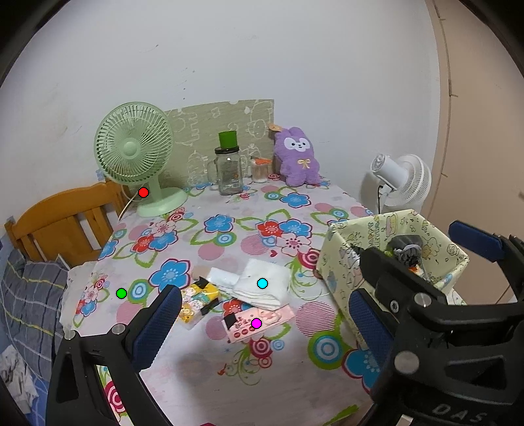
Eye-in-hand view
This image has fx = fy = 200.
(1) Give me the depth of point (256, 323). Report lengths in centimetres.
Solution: 24.3 cm
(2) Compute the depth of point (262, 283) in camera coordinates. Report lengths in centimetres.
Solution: 26.3 cm
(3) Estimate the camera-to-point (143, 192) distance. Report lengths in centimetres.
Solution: 63.4 cm
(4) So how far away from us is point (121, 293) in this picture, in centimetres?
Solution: 28.6 cm
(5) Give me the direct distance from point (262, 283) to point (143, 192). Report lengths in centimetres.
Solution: 61.0 cm
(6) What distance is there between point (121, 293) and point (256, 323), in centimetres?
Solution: 25.4 cm
